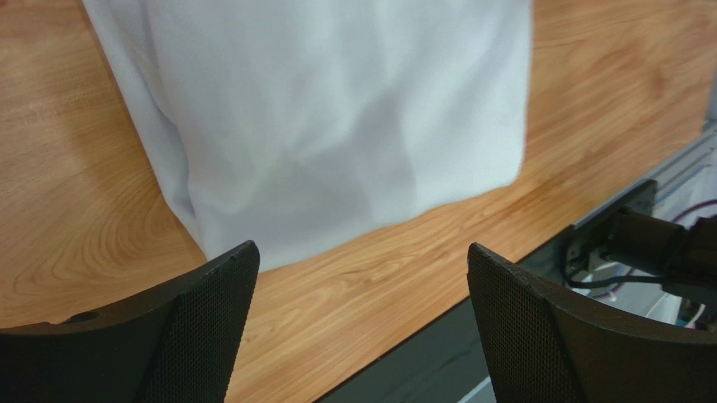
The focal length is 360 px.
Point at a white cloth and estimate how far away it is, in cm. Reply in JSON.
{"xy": [327, 111], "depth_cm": 16.5}
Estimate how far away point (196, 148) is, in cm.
14.9
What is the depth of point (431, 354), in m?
0.323
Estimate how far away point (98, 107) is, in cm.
14.9
